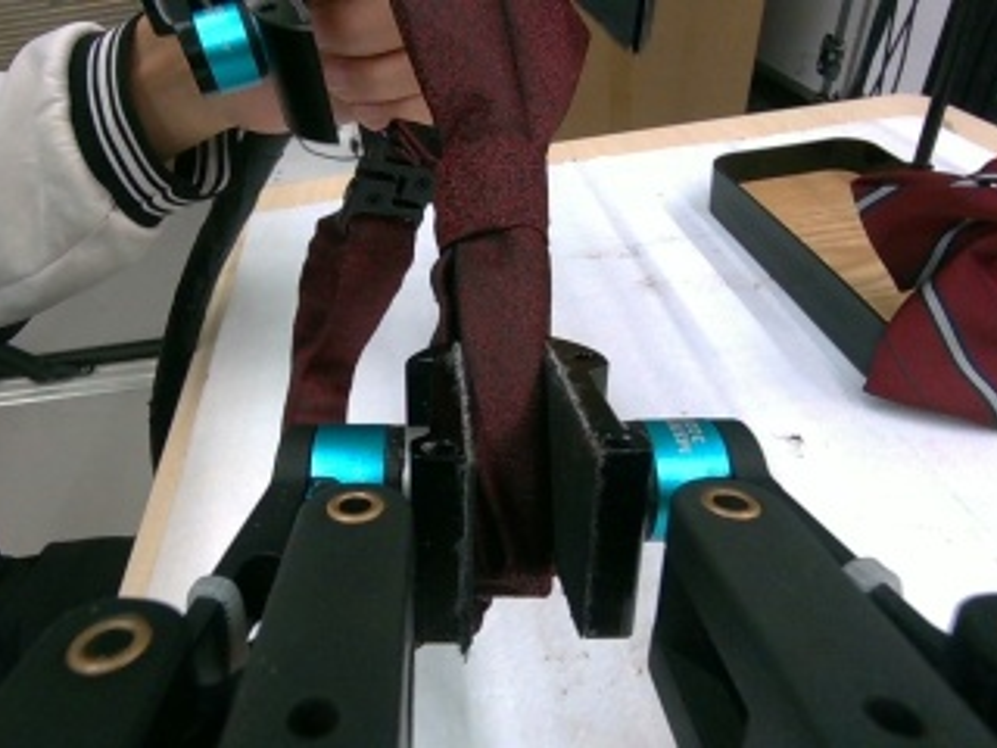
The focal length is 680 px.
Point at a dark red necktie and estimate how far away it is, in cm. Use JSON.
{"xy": [967, 232], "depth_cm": 25.8}
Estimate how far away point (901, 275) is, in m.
0.288
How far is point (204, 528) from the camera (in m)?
0.274
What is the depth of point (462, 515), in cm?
8.3
